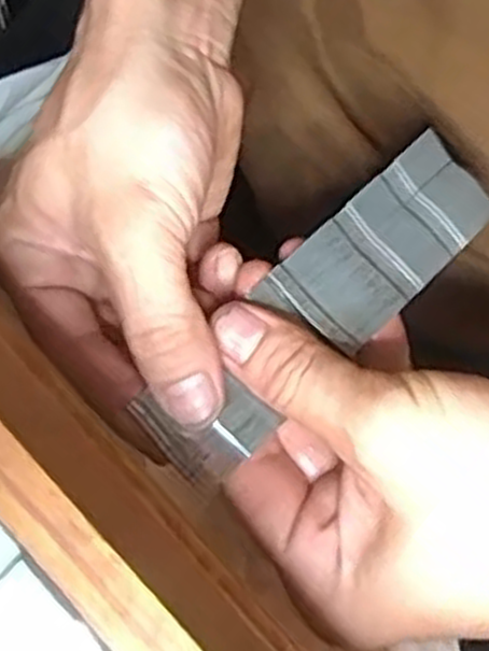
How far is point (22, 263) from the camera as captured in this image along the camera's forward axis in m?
0.268

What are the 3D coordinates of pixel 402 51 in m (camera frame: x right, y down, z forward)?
(0.062, -0.107, 0.326)

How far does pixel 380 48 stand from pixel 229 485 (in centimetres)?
17.9

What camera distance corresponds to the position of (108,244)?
0.783ft

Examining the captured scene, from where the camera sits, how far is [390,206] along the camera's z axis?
0.289 m

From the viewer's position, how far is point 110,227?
0.237 meters

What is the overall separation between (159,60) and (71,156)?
0.130 ft

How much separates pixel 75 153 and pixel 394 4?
15.4cm

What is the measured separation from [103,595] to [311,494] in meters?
0.103

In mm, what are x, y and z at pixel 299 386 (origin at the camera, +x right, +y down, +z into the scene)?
(15, 16, 249)

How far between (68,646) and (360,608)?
8.8 centimetres

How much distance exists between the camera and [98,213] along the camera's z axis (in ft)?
0.782

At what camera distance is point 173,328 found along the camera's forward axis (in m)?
0.246

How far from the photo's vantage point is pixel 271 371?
0.838 feet

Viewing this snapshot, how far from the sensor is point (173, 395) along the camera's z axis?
0.256 meters

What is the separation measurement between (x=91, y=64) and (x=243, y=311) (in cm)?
8.8

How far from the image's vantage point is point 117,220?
237 mm

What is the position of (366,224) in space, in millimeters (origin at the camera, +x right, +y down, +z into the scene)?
(40, -34, 285)
